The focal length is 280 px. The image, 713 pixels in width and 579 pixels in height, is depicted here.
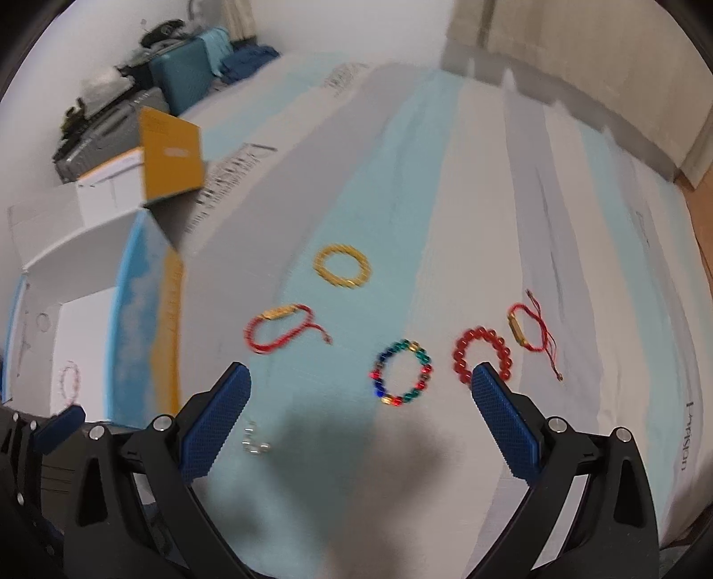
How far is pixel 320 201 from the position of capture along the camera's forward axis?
400mm

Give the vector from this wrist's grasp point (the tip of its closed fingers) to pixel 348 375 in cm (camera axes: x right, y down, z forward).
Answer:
(-1.7, 5.0, 13.9)

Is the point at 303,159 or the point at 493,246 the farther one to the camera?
the point at 303,159

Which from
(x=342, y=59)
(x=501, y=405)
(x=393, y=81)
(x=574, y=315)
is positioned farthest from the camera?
(x=342, y=59)

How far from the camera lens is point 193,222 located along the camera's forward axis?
1.207 feet

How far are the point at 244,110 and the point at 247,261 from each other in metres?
0.576

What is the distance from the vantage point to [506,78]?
69.9cm

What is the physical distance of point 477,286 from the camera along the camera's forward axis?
0.331 meters

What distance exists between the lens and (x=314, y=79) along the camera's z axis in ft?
2.276

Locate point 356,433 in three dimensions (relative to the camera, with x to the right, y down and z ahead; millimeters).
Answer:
(-7, 138, 240)

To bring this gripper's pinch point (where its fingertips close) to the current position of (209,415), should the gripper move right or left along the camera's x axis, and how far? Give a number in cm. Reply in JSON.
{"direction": "left", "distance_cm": 5.2}

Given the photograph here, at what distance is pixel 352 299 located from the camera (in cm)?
31.3

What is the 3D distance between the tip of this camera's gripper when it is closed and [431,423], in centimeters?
16.5

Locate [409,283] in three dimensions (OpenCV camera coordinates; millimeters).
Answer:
(54, -8, 328)

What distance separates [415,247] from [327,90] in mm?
643

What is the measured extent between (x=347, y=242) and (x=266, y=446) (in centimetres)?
26.4

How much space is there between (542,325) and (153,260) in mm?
478

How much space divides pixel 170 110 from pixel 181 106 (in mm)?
48

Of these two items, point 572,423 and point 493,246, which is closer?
point 572,423

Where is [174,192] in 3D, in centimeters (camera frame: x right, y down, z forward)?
(-26.6, -13.7, 30.1)

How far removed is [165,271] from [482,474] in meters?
0.424

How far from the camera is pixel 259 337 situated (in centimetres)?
28.2

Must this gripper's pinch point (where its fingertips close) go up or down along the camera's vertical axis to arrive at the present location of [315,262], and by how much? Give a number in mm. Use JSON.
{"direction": "up", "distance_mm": 70}

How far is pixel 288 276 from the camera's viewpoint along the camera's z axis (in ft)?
1.068

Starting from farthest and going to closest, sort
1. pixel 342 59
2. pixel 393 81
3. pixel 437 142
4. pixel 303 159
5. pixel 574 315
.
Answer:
pixel 342 59, pixel 393 81, pixel 437 142, pixel 303 159, pixel 574 315

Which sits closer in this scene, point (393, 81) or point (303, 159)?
point (303, 159)

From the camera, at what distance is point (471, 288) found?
32.8cm
